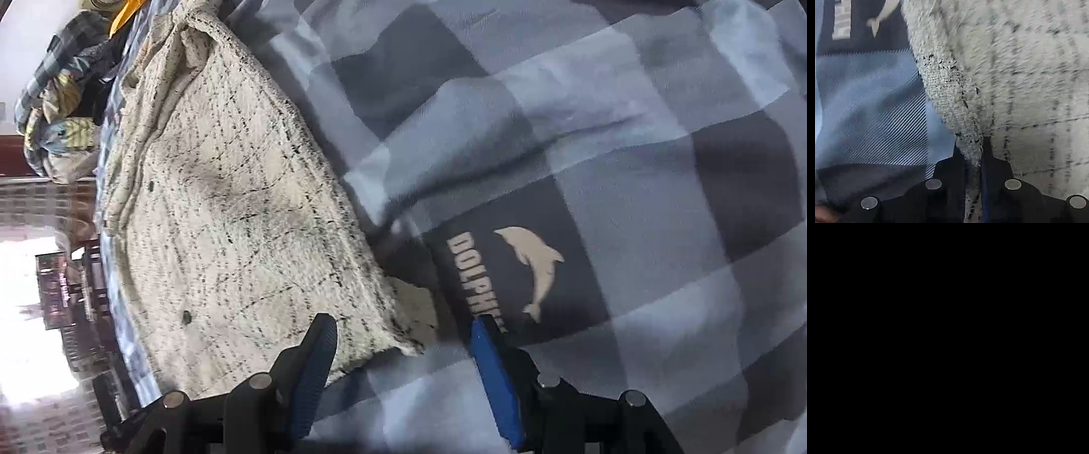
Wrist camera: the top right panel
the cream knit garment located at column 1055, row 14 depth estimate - 116 mm
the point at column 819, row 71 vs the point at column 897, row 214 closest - the point at column 897, row 214
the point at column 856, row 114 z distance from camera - 139 mm
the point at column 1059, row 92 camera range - 124 mm
